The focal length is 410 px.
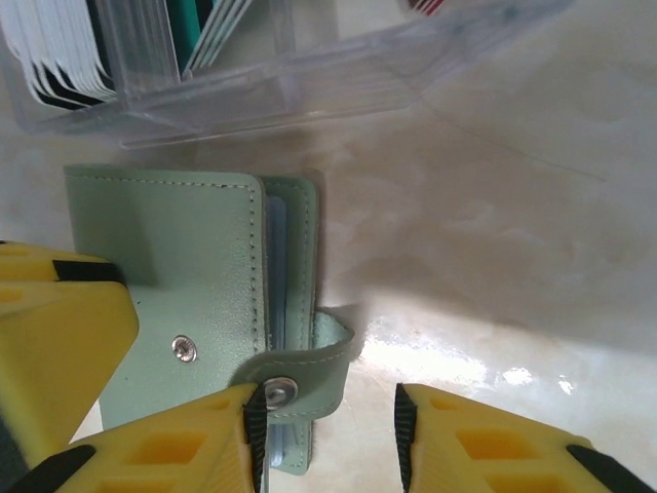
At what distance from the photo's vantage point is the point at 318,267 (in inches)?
4.84

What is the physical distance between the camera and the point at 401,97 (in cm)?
10.4

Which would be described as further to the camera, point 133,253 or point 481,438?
point 133,253

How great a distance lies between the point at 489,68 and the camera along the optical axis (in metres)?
0.10

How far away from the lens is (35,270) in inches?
4.23

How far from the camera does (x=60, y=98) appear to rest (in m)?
0.07

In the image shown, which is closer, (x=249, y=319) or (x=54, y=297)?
(x=54, y=297)

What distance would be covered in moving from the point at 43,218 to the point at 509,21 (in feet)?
0.54

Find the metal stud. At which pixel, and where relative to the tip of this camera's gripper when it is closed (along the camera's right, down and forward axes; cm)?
(183, 350), offset (-4.5, -0.5, 2.9)

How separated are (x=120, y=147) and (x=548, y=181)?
12.8 cm

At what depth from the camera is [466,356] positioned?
117 millimetres

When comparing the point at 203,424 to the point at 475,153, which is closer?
the point at 203,424

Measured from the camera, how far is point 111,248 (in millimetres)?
121

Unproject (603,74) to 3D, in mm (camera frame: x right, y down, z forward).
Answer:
(62, -40, 91)

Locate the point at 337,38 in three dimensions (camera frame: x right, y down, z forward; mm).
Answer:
(2, -55, 104)

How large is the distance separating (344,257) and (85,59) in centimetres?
7.8

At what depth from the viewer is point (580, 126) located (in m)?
0.10

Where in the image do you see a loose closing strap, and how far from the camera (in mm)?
(309, 375), 107 mm

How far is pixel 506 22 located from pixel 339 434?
0.427 ft
